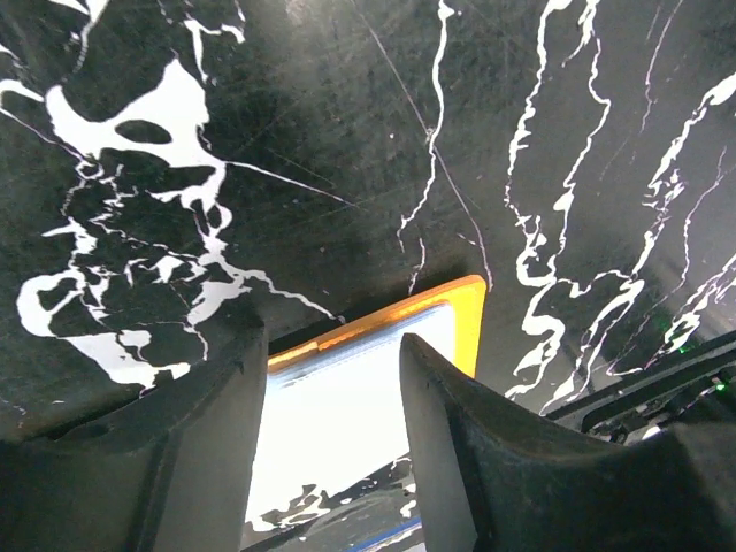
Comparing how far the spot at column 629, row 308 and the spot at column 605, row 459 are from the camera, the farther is the spot at column 629, row 308.
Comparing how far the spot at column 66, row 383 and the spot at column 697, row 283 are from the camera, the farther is the spot at column 697, row 283.
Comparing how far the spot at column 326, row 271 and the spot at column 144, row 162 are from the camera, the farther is the spot at column 326, row 271.
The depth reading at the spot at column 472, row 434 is 7.5cm.
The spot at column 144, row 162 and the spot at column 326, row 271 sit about 5.9cm from each other.
